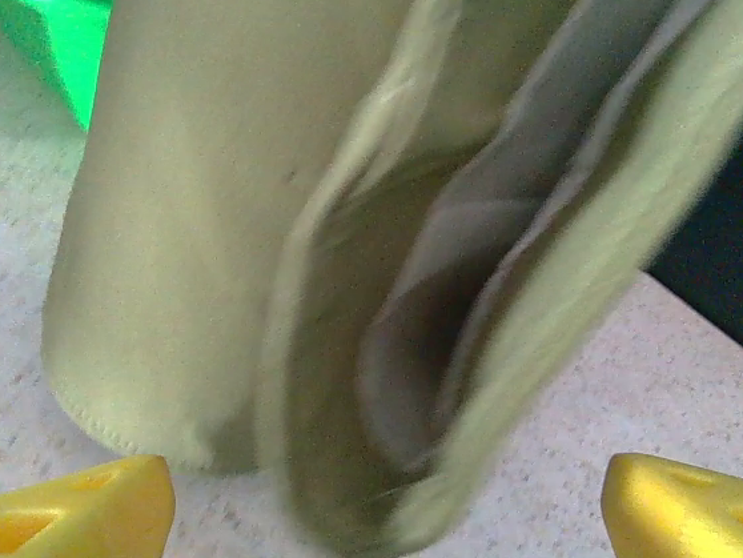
How far away from the fingertips is the green basket located at 52,7? Answer in mm.

276 millimeters

